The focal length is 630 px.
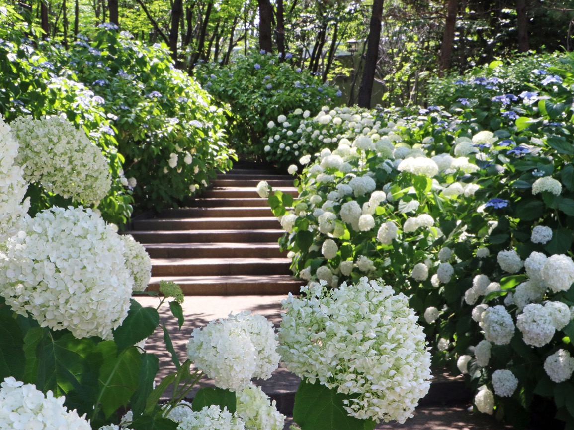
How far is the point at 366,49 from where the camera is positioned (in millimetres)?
28105

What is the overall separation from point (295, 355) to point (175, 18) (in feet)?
63.5

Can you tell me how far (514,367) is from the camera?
362cm

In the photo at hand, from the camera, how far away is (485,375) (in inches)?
150

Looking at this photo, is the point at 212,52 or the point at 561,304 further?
the point at 212,52

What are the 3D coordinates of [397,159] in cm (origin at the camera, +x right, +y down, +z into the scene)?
(102, -52, 584)

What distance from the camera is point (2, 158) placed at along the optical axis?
104cm

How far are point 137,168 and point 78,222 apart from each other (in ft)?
26.4

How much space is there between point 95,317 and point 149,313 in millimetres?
237

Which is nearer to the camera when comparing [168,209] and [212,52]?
[168,209]

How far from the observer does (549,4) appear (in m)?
16.1

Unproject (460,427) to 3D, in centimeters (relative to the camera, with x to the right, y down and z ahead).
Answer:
(108, 132, 393)

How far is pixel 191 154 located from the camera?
9.40 metres

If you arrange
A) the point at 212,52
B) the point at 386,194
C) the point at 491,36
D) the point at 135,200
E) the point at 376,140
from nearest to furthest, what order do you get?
the point at 386,194 < the point at 376,140 < the point at 135,200 < the point at 491,36 < the point at 212,52

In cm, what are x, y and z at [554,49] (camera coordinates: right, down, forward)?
(723, -447, 1716)

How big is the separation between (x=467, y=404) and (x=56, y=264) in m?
3.88

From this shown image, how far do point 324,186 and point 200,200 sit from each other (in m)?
4.27

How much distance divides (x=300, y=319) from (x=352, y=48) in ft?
91.7

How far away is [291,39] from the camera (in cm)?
2266

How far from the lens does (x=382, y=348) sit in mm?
1140

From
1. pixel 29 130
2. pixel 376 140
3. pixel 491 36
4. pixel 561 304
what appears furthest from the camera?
pixel 491 36

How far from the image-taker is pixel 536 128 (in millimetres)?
4362

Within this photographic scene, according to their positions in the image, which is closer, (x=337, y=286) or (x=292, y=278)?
(x=337, y=286)
